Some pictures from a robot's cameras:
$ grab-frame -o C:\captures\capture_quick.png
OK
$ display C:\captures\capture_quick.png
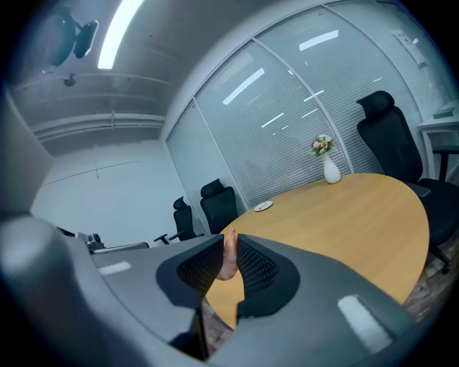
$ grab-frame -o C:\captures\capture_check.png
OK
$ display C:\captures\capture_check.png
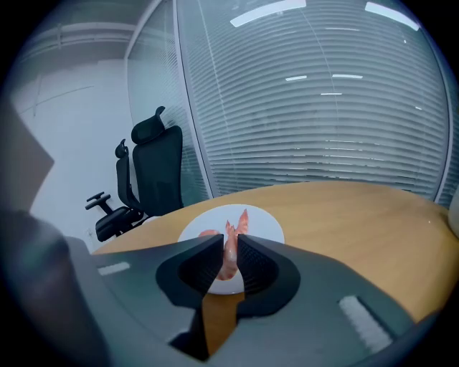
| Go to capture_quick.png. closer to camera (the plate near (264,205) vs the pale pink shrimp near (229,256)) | The pale pink shrimp |
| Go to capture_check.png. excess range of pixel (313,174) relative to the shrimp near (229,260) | 20 cm |
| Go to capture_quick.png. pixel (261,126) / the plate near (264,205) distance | 71 cm |
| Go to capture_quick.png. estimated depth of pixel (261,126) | 93 cm |
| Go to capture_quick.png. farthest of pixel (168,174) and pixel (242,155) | Pixel (168,174) |
